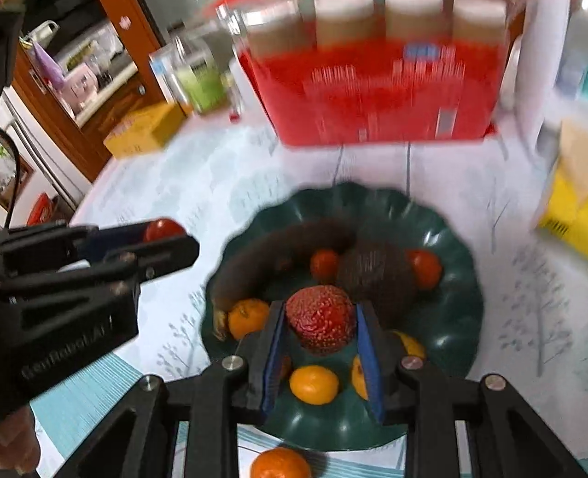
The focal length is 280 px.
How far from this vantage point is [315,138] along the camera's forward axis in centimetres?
33.0

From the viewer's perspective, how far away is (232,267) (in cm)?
24.4

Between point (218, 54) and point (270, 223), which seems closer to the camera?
point (270, 223)

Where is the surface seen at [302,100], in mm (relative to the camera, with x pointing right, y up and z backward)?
(7, 146, -271)

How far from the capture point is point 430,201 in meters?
0.264

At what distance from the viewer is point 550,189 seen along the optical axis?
183 millimetres

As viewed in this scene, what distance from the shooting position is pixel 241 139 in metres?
0.408

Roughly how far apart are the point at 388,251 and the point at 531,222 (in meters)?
0.182

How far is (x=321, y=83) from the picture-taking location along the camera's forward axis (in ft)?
0.807

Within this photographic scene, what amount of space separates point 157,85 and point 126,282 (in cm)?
64.3

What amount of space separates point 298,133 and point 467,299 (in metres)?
0.261

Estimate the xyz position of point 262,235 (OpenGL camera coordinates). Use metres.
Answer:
(-0.031, 0.004, -0.277)

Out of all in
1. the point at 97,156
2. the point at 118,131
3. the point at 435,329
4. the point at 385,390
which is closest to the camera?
the point at 385,390

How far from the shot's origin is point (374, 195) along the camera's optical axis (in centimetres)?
26.0

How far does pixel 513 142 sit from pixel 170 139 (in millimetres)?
570

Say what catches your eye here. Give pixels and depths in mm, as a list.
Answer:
- brown banana [273, 253]: 244 mm
- dark avocado [375, 271]: 180 mm
- bumpy red lychee [321, 318]: 102 mm

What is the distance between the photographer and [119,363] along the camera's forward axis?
26.7 cm

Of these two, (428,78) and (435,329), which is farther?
(428,78)
